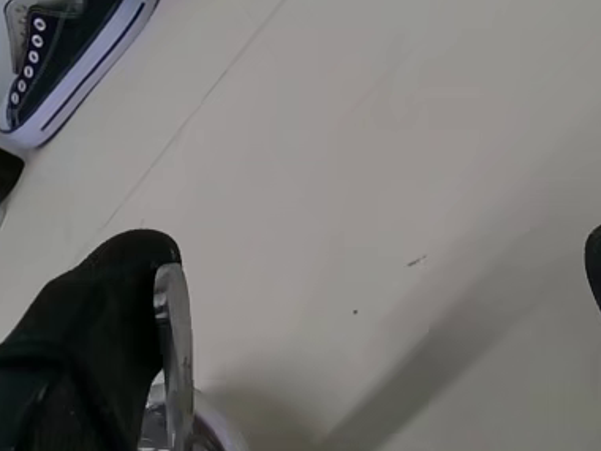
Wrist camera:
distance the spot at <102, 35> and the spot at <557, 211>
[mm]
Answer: 472 mm
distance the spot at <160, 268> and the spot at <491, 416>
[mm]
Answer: 68 mm
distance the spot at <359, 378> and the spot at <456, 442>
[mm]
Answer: 32 mm
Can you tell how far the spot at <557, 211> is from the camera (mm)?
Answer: 123 mm
